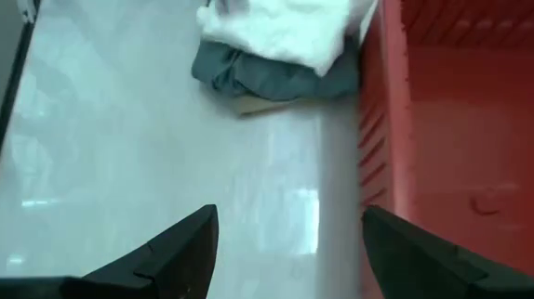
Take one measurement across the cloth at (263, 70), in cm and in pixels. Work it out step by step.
True size ≈ 26.8 cm
Edges: (192, 72), (357, 68)
Size in the image = √((357 − 192)² + (72 − 68)²) = 165 px
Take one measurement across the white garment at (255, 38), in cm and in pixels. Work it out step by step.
True size ≈ 23.1 cm
Edges: (202, 38), (343, 38)
Size in the image = 343 − 202 = 141 px
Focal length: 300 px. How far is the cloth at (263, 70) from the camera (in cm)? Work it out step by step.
Distance from the camera = focal length × true size ÷ size in the image = 300 × 26.8 ÷ 165 = 48.7 cm
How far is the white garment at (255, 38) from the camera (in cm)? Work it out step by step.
Distance from the camera = focal length × true size ÷ size in the image = 300 × 23.1 ÷ 141 = 49.1 cm
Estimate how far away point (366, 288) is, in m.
0.417
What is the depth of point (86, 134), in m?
0.515
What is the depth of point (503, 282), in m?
0.057
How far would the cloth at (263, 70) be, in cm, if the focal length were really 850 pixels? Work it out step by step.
Distance from the camera = focal length × true size ÷ size in the image = 850 × 26.8 ÷ 165 = 138.1 cm
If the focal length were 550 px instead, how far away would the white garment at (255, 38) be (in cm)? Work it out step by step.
Distance from the camera = focal length × true size ÷ size in the image = 550 × 23.1 ÷ 141 = 90.1 cm
